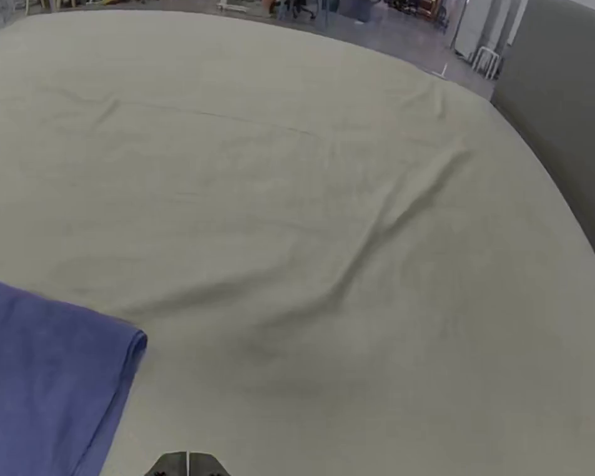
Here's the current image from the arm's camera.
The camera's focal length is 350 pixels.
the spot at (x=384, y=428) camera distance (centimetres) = 25.7
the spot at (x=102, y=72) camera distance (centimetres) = 59.7
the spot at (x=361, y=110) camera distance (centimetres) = 69.3
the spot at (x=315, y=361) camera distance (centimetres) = 28.2
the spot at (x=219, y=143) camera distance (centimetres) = 47.2
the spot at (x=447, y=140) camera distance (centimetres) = 72.0
